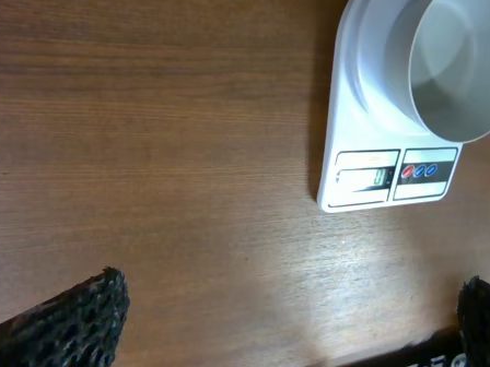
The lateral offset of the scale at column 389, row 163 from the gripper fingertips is 3.3 in right.
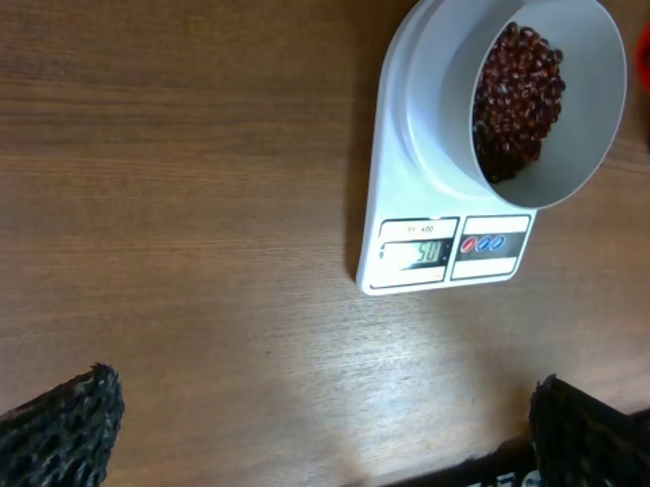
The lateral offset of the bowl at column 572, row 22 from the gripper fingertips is 5.6 in right.
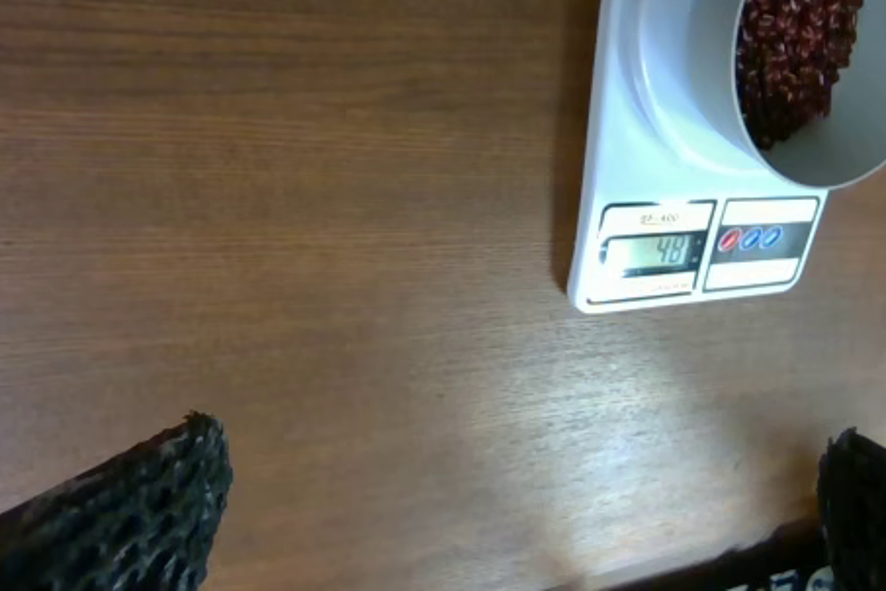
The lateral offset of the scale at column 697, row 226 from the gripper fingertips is 3.3 in right.
